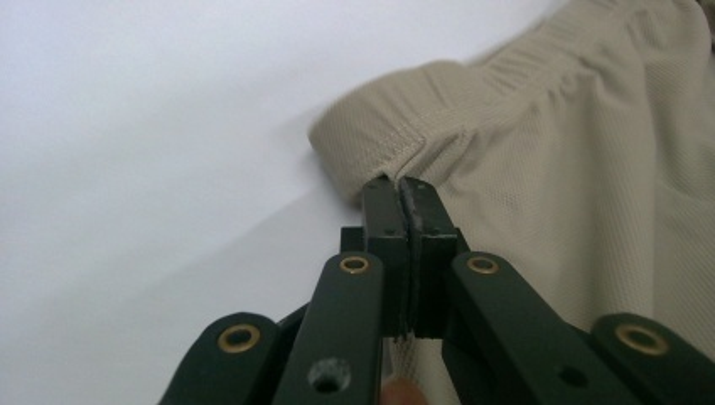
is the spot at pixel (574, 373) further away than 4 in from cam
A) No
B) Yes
A
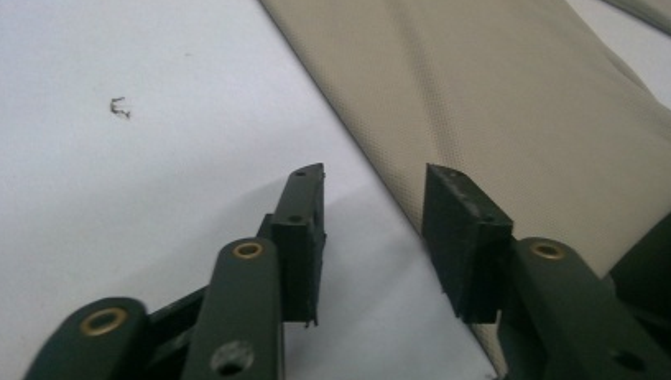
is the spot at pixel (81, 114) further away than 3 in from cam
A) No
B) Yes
B
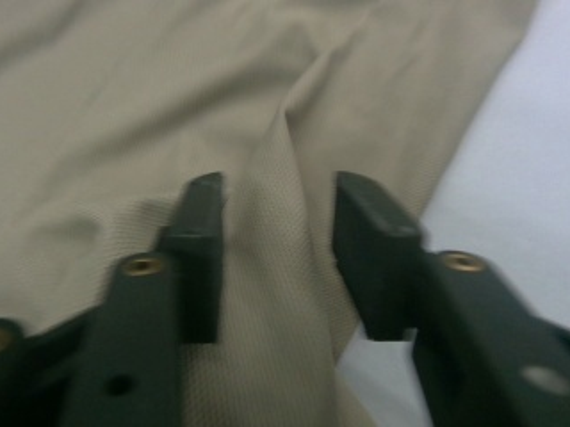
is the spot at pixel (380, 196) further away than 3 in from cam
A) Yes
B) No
A
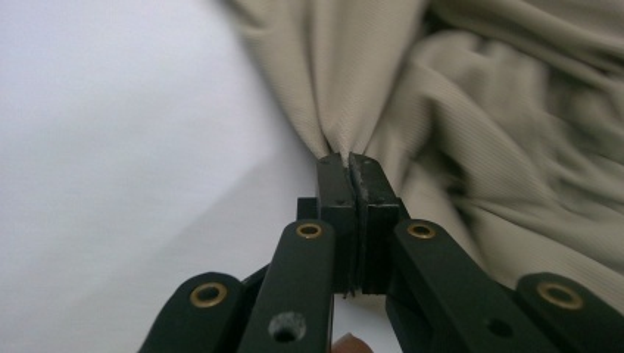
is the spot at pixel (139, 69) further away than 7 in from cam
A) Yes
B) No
B
